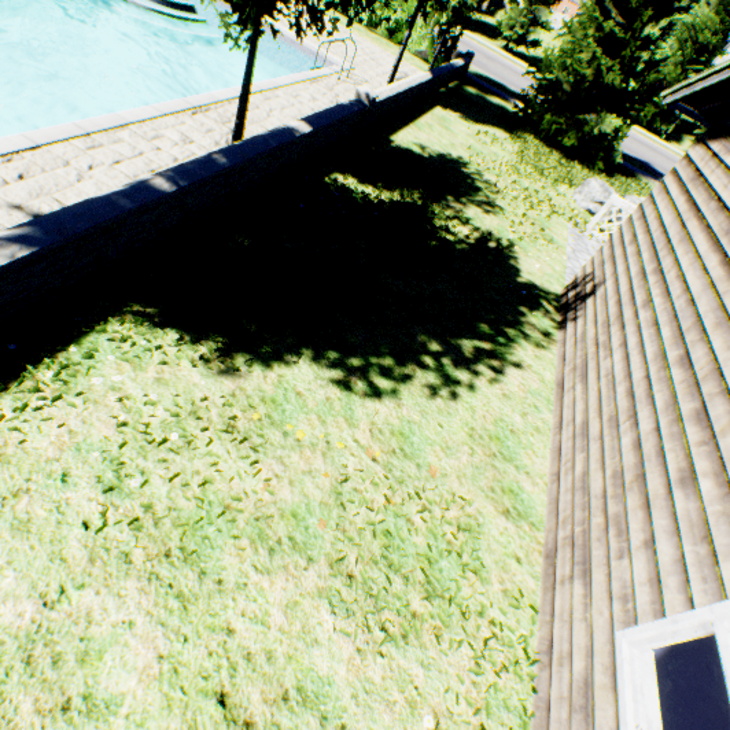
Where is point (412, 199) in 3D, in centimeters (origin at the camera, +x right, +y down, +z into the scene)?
(101, -356, 935)

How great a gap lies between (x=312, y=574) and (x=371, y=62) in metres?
17.6

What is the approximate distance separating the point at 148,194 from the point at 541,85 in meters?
17.8

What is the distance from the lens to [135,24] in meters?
13.4

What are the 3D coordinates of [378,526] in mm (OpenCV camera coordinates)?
(121, 1554, 4297)

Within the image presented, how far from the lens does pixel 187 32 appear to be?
1409 centimetres

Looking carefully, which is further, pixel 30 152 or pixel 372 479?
pixel 30 152

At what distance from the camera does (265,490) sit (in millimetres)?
4091

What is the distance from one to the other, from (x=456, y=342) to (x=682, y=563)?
3.99 m

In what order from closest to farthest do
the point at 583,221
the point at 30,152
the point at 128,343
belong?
the point at 128,343, the point at 30,152, the point at 583,221

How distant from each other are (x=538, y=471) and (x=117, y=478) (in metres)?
4.68

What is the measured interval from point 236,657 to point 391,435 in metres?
2.57

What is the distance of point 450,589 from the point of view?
164 inches

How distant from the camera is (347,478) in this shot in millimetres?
4430

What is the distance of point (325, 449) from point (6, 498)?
2.65m

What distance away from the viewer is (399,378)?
225 inches

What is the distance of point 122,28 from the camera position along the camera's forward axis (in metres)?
13.5

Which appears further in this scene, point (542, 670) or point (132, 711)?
point (542, 670)

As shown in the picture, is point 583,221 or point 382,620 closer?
point 382,620

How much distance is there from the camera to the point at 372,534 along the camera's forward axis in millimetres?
4223

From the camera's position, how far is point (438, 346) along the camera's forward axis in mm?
6459

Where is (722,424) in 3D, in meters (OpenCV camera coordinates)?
(2.82, 0.47, 3.54)

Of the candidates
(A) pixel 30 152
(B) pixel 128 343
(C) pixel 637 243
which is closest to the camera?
(B) pixel 128 343
